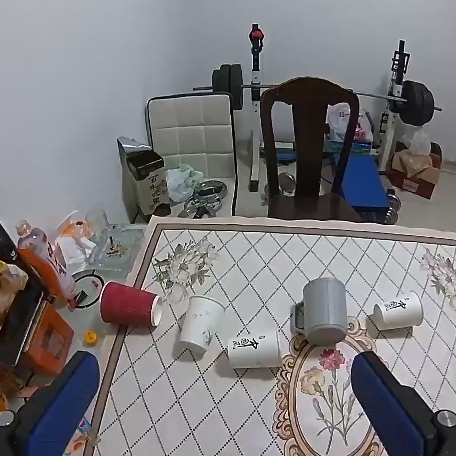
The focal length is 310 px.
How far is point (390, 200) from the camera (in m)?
1.812
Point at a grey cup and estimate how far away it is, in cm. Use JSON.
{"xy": [319, 317], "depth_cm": 50.8}
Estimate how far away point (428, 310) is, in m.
0.566
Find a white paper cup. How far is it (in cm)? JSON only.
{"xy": [255, 349], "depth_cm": 49.5}
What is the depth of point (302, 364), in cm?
52.8
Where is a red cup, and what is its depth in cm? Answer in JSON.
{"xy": [122, 304], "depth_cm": 56.2}
